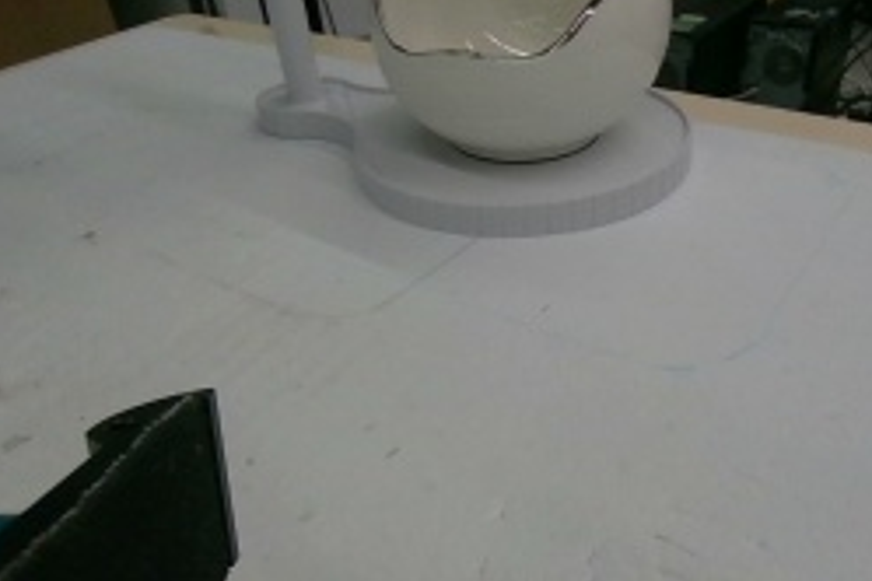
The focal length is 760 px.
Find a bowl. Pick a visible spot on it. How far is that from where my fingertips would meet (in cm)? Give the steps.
Where the fingertips would meet: pixel (566, 446), depth ≈ 11.2 cm
Bowl: pixel (537, 57), depth ≈ 29.5 cm
Forward = object depth - fingertip depth = 29.5 - 11.2 = 18.3 cm
Right of the fingertips ≈ 0.4 cm
Down from the fingertips ≈ -13.8 cm
Total distance = √(forward² + right² + down²) = √(18.3² + 0.4² + (-13.8)²) = 22.9 cm
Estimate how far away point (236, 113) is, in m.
0.477
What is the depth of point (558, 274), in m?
0.302
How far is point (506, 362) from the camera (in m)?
0.262
